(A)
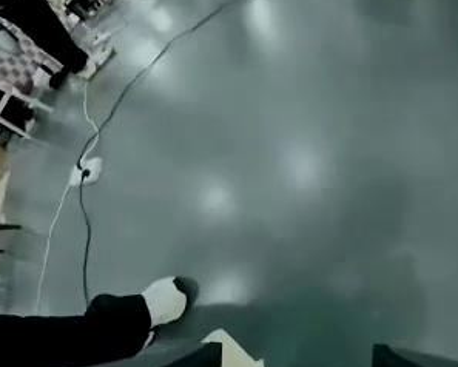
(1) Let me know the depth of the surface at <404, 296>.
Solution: about 0.315 meters
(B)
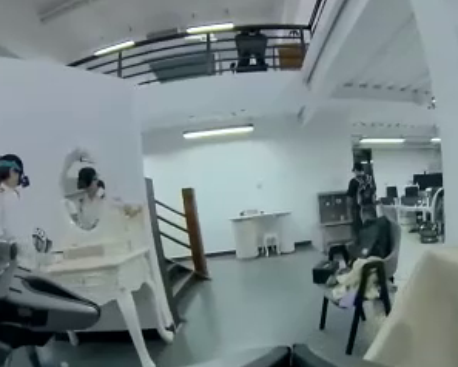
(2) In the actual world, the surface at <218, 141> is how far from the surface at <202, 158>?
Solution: about 0.430 meters
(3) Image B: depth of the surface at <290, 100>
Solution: about 3.395 meters
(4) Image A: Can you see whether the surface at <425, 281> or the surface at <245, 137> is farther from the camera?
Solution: the surface at <245, 137>
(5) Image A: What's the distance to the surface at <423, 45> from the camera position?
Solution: about 0.495 meters
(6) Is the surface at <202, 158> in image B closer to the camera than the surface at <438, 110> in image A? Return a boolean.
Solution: false
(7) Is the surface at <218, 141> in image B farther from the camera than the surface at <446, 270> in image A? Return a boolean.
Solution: true
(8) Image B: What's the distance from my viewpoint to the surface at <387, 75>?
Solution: about 2.725 meters
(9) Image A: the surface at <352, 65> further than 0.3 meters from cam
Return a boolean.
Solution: true
